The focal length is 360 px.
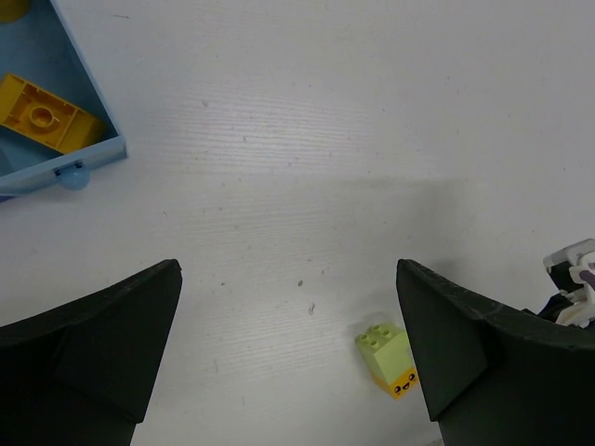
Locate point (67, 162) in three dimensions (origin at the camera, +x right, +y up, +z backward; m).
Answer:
(-0.125, 0.035, -0.193)

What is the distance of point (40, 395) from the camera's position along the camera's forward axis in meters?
0.07

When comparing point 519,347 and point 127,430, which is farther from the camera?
point 127,430

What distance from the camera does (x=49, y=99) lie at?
0.23 metres

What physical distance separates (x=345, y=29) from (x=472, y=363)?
0.33 meters

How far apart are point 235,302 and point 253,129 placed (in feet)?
0.48

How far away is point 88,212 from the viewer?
0.26 m

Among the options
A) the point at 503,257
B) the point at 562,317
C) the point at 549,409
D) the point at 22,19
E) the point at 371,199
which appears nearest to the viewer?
the point at 549,409

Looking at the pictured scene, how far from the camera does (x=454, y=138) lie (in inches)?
15.62

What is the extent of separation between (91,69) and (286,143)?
0.16 meters

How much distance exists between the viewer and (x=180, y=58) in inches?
11.08

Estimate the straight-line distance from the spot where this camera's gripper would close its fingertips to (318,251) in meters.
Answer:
0.19

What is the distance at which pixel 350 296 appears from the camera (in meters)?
0.35

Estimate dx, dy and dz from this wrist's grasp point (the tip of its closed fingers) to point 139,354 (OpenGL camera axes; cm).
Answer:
(-4.5, -2.4, 3.5)

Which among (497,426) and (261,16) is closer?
(497,426)

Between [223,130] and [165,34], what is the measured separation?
82mm

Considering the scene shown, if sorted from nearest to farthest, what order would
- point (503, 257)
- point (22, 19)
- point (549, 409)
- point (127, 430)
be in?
1. point (549, 409)
2. point (127, 430)
3. point (22, 19)
4. point (503, 257)

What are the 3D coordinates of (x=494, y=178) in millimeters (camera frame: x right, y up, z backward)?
(228, 58, -424)

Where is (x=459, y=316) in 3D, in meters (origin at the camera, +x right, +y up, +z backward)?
(0.040, -0.022, -0.090)

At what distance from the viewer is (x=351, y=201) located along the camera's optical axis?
0.35 m

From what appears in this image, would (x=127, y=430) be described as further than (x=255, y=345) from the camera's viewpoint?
No

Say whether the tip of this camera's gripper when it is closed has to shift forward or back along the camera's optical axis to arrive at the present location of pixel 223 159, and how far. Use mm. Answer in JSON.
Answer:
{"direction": "forward", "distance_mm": 149}

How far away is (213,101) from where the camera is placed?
11.54 inches

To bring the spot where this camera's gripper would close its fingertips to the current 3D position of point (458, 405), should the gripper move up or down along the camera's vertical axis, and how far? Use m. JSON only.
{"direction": "down", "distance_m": 0.029}

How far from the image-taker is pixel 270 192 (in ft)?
1.04

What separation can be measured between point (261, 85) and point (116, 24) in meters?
0.12
